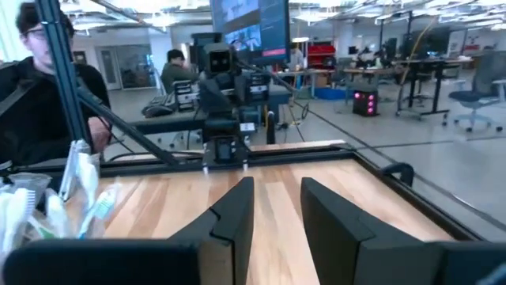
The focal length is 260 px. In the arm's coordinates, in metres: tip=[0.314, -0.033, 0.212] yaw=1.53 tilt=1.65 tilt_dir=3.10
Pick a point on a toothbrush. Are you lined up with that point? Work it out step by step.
Toothbrush: pixel (21, 202)
Where the gripper would land if lowered straight down: below the image
Offset right in the image ≈ -0.222 m
Offset up in the image ≈ 0.105 m
Image right, in the arm's axes = (cos(yaw), sin(yaw)) = (cos(1.53), sin(1.53)) = (0.041, 0.999)
Image up, in the arm's axes = (-sin(yaw), cos(yaw)) = (-0.999, 0.041)
Move = offset right * image right + offset up * image up = -0.222 * (0.041, 0.999) + 0.105 * (-0.999, 0.041) = (-0.114, -0.217) m
Target = tip + move = (0.314, -0.033) + (-0.114, -0.217) = (0.200, -0.250) m
Distance to move = sqrt((-0.114)^2 + (-0.217)^2) = 0.245 m
Lined up (within 0.02 m)? 0.245 >= 0.02, so no
